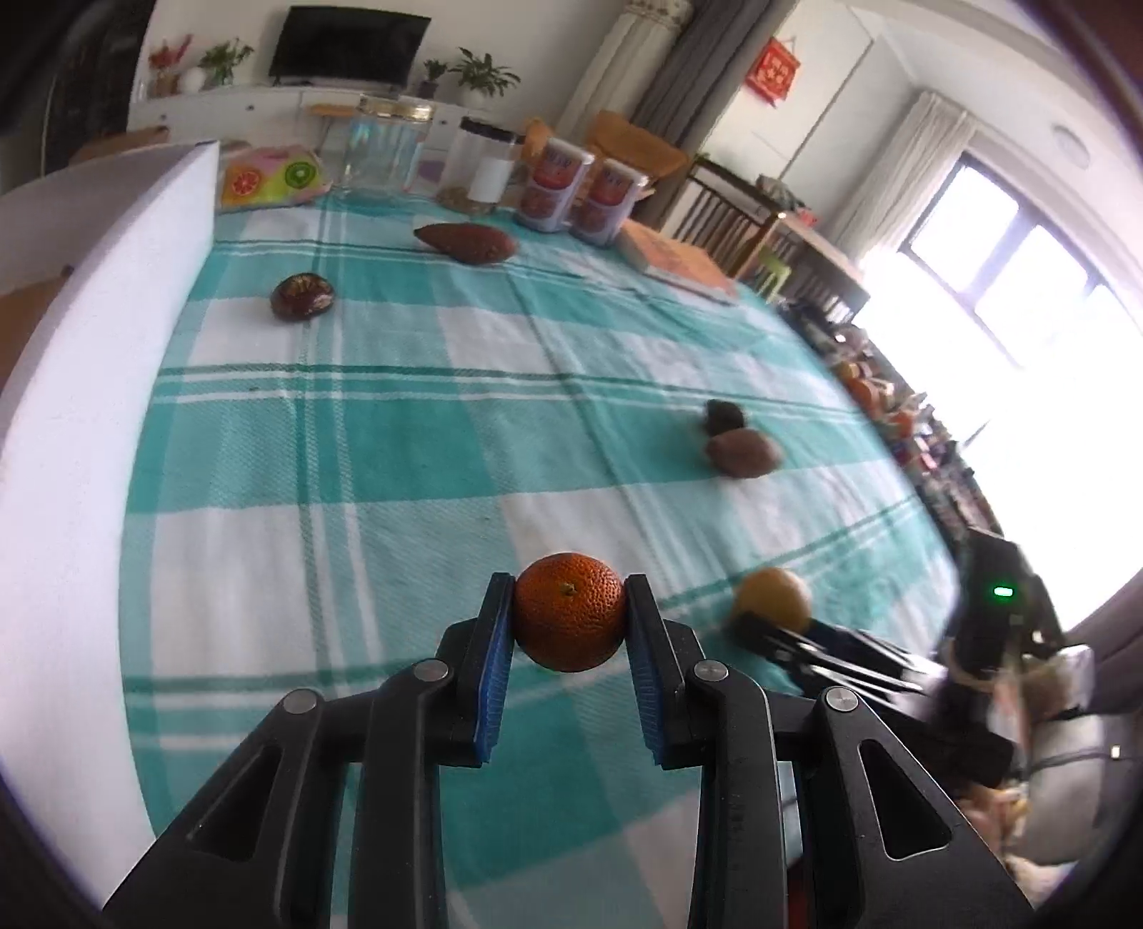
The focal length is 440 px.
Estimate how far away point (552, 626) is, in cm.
10.4
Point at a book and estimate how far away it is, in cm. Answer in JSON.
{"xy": [679, 269], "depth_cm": 57.6}
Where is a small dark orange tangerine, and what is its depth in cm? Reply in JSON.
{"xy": [568, 619], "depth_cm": 10.4}
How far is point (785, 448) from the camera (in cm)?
41.7
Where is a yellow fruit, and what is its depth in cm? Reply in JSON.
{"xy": [774, 602], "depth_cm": 21.9}
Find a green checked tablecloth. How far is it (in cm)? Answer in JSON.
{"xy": [372, 444], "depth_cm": 21.5}
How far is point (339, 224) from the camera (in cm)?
33.7
